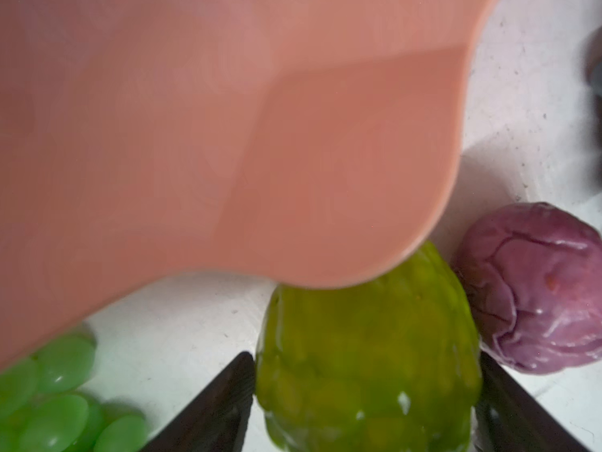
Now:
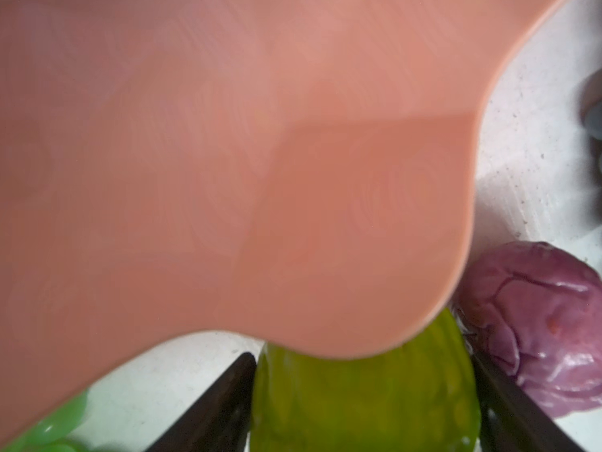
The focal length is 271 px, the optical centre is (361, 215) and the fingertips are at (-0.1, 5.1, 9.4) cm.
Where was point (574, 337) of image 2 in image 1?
[572, 293]
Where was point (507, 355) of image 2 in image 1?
[504, 312]
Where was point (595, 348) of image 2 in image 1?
[592, 304]
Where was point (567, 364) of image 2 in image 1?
[564, 320]
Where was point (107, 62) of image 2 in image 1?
[93, 9]
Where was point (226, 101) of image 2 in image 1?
[214, 48]
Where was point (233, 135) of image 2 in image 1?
[223, 82]
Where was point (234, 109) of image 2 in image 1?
[223, 56]
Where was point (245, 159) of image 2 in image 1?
[236, 105]
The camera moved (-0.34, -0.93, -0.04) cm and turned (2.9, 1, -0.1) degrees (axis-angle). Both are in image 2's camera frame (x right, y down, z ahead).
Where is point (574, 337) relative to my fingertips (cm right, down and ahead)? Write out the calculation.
In image 1: (572, 293)
Lens distortion: small, but non-square pixels can throw off triangulation
Depth by eye ≈ 8.3 cm
Right of the camera ≈ 6.6 cm
Down from the camera ≈ 3.5 cm
Offset = (right, down, depth) - fingertips = (6.6, 3.5, 8.3) - (-0.1, 5.1, 9.4) = (6.7, -1.6, -1.1) cm
Is that point where the fingertips would close? no
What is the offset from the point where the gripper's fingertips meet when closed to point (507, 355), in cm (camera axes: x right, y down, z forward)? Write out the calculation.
In image 1: (504, 312)
Lens distortion: small, but non-square pixels can throw off triangulation
Depth by eye ≈ 8.9 cm
Right of the camera ≈ 4.8 cm
Down from the camera ≈ 4.3 cm
Offset = (right, down, depth) - fingertips = (4.8, 4.3, 8.9) - (-0.1, 5.1, 9.4) = (4.9, -0.8, -0.5) cm
Is that point where the fingertips would close? maybe
